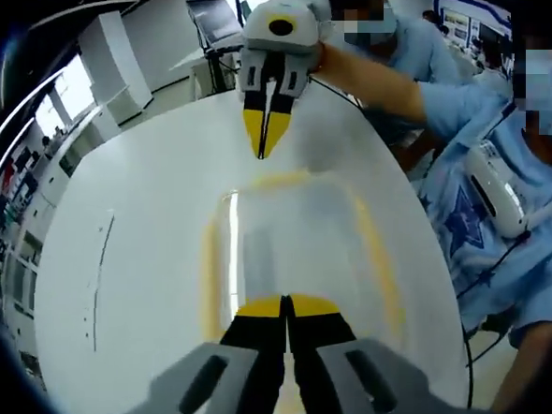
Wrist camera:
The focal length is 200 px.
### Distance of pixel (229, 113) from the lens?
25.2 in

### How far into the scene is pixel (228, 233), counting from the camera?
11.8 in

### Checking: how far is pixel (359, 297) from my camera right now?
7.8 in

### closest to cam between pixel (166, 149) and pixel (174, 57)?
pixel (166, 149)

### Work out how far pixel (141, 66) is from the camera's viewpoint.
105.5 in

